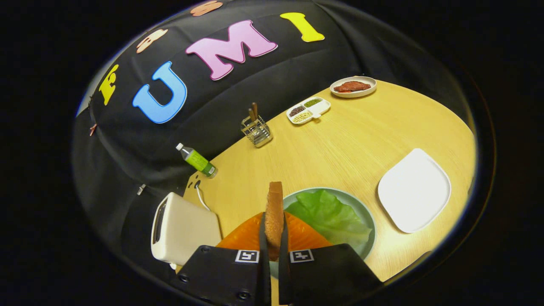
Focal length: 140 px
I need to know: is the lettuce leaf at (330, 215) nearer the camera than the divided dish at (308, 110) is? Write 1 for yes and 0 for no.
1
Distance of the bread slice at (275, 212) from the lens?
Approx. 12 centimeters
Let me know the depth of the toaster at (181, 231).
Approx. 18 centimeters
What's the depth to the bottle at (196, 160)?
Approx. 49 centimeters
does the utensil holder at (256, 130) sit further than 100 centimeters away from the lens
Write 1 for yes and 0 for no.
0
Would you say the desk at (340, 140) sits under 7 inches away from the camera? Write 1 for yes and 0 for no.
0
